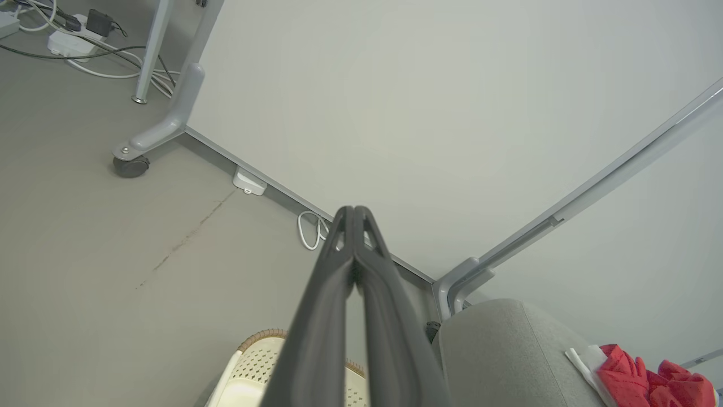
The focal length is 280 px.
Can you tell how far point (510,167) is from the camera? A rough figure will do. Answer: 72 centimetres
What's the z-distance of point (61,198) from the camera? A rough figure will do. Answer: 49 centimetres
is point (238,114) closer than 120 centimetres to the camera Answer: yes
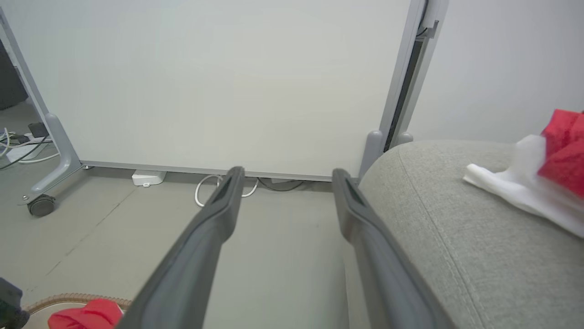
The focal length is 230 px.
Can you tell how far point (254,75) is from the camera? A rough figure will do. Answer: 54 centimetres
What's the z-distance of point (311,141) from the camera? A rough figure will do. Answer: 62 centimetres
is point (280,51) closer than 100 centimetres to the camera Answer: yes
